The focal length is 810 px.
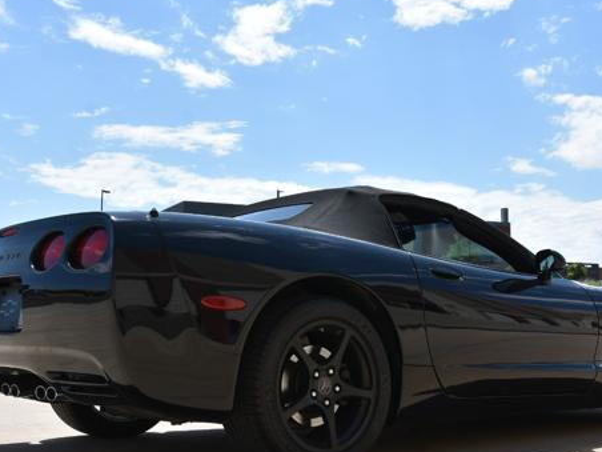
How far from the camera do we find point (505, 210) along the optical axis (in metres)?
49.7

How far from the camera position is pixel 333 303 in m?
3.39

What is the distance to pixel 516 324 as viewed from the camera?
13.5 feet

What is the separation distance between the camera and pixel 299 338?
3.28 meters

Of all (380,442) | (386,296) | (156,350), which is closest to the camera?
(156,350)

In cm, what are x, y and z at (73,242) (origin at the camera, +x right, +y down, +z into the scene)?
(-90, 6, 322)

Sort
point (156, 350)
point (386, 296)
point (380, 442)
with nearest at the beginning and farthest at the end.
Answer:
point (156, 350) < point (386, 296) < point (380, 442)

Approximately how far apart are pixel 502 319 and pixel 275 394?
1439 mm

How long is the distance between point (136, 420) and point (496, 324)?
2.05m

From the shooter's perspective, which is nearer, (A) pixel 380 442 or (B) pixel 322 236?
(B) pixel 322 236

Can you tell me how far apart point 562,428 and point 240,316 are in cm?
267

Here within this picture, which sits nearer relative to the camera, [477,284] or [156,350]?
[156,350]

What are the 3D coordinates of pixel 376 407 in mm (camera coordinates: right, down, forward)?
(326, 785, 3469)

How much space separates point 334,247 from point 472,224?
1.18 meters

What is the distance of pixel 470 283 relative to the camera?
397 cm

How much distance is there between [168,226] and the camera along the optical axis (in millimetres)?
3143

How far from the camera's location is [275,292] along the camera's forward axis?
3253 millimetres

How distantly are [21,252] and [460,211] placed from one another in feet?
7.44

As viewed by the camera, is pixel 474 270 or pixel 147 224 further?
pixel 474 270

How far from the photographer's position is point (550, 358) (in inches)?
171

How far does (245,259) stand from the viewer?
3.22 m

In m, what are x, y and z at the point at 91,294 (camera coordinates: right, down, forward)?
(-0.78, 0.25, 3.03)

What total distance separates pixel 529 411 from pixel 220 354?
196 cm
